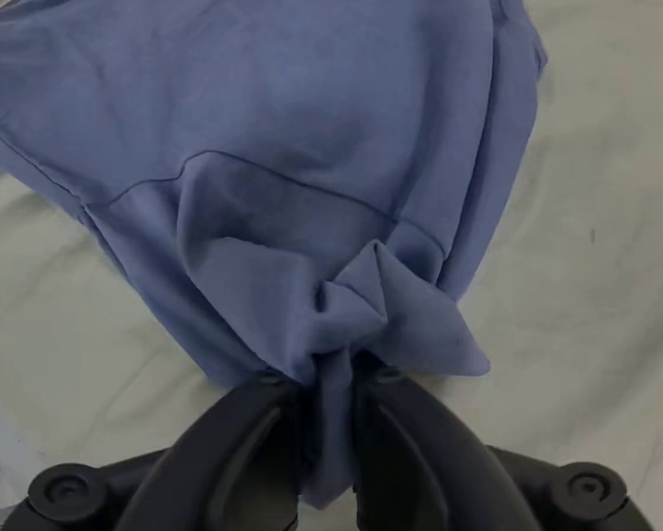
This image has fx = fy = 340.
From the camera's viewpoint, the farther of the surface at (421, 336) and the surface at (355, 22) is the surface at (355, 22).
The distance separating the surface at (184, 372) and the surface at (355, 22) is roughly 19.5 centimeters.
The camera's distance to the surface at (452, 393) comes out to 11.4 centimeters.
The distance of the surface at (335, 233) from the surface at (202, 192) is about 5.9 centimeters.
